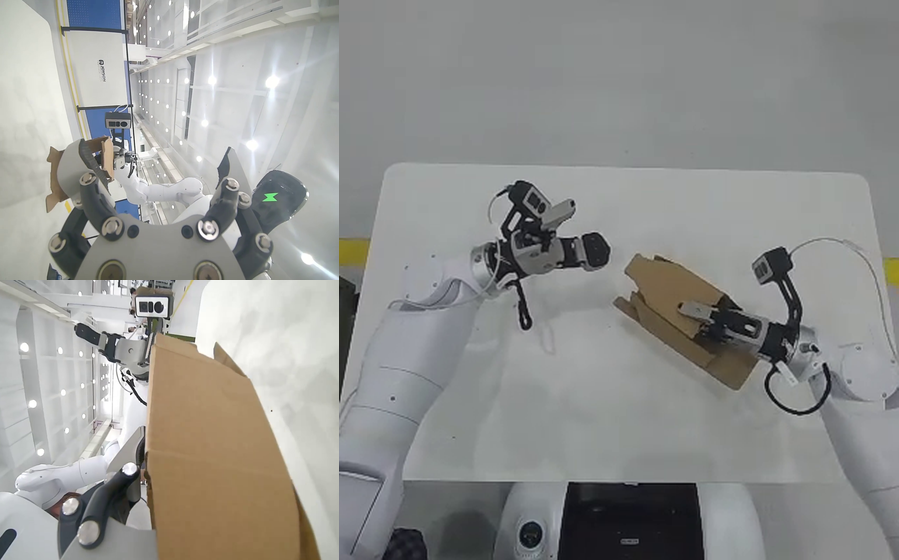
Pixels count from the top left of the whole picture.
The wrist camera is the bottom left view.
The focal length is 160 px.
The carton near (211, 463) is how far from the camera?
A. 0.031m
B. 0.065m
=> B. 0.065m
How far does the spot at (44, 527) lie from the point of view of this shot?
A. 0.140m
B. 0.298m
C. 0.066m
=> B. 0.298m
depth from camera for the spot at (5, 474)
A. 3.177m
B. 0.905m
C. 1.696m
D. 0.483m
=> A. 3.177m
please estimate depth for the spot at (262, 512)
A. 0.017m
B. 0.009m
C. 0.032m
D. 0.063m
=> D. 0.063m
Give me the direct distance from the spot at (36, 536) to the carton near (211, 463).
A. 0.421m
B. 0.201m
C. 0.883m
=> A. 0.421m
What's the z-distance of the spot at (314, 497) from the camera?
A. 0.169m
B. 0.081m
=> A. 0.169m
Find the distance between the spot at (36, 536) and the camera.
A. 0.842m
B. 1.490m
C. 0.269m
D. 0.476m
=> C. 0.269m
